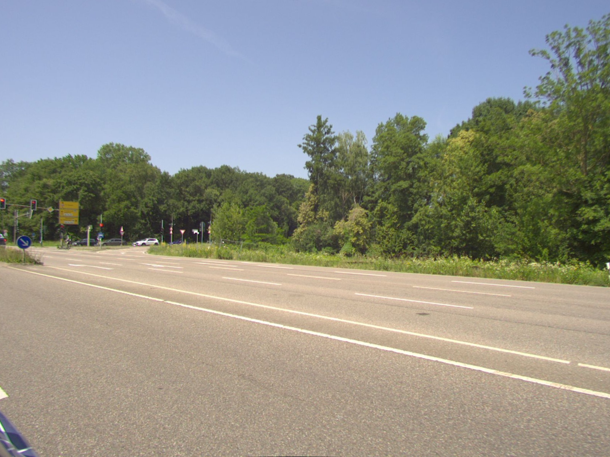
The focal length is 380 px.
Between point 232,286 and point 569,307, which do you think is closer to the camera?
point 569,307

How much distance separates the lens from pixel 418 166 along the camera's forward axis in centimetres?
5318

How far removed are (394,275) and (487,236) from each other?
2894cm

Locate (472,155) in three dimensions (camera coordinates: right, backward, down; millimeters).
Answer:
(19839, -45328, -8406)

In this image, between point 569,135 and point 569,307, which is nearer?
point 569,307

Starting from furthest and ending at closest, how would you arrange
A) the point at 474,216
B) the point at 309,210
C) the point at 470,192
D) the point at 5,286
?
the point at 309,210 → the point at 470,192 → the point at 474,216 → the point at 5,286

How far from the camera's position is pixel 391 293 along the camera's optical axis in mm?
10992

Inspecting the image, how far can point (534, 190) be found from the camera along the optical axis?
43074 millimetres

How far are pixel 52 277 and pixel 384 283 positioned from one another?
12.0 meters

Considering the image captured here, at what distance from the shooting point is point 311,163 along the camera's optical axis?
61529 millimetres

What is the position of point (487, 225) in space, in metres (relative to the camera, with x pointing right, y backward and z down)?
(20.18, -42.54, -0.30)

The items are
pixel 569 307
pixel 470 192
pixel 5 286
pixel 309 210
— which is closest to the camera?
pixel 569 307

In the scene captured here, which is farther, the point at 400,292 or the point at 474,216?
the point at 474,216

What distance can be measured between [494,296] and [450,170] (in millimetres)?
44393

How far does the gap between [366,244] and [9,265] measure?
42610 millimetres

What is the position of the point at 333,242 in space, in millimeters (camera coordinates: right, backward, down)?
(4243, -55798, 1902)

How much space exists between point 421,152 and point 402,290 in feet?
146

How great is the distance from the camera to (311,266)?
84.9 ft

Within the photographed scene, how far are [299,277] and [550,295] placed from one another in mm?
9016

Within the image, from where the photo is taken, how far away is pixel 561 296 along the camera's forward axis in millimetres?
11455

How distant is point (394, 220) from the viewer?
4926 centimetres

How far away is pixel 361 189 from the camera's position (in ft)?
224

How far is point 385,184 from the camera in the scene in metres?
65.2
